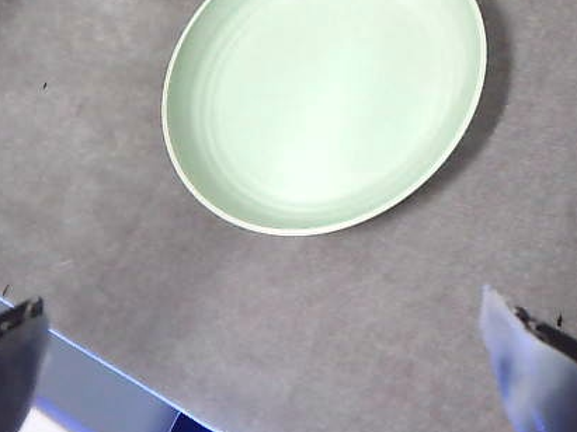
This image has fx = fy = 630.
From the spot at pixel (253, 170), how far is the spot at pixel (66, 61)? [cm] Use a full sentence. The distance separating the spot at pixel (253, 170) and the spot at pixel (66, 61) is roughly 20 centimeters.
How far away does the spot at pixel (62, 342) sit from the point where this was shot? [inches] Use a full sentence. The distance from the camera to the spot at pixel (62, 342) is 16 inches.
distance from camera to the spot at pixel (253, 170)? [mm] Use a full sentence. From the viewpoint of this photo, the spot at pixel (253, 170) is 384 millimeters away.
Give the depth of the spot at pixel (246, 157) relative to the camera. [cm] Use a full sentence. The depth of the spot at pixel (246, 157) is 39 centimeters.
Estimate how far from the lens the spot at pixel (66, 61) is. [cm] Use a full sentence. The range from the camera to the spot at pixel (66, 61) is 48 centimeters.
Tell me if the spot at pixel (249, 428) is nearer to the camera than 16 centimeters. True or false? false
